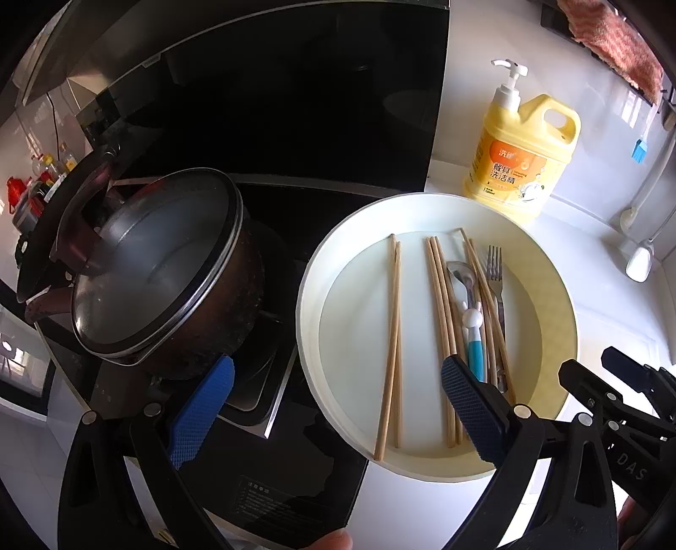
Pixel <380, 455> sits 14 centimeters from the camera.
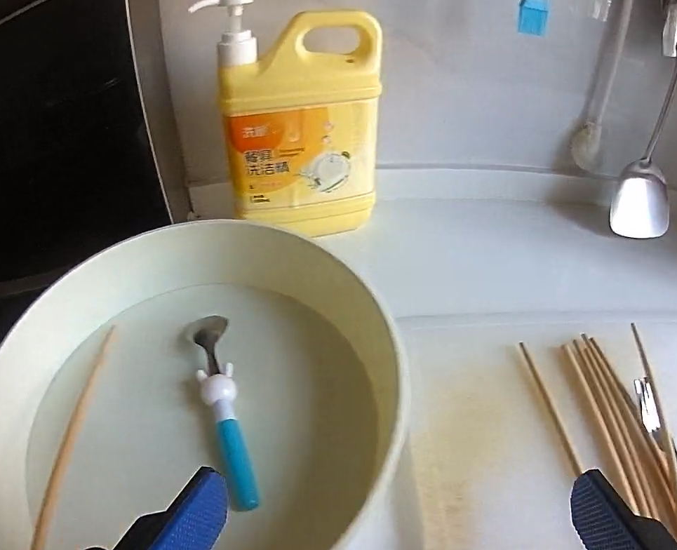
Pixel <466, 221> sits 45 centimeters from the camera.
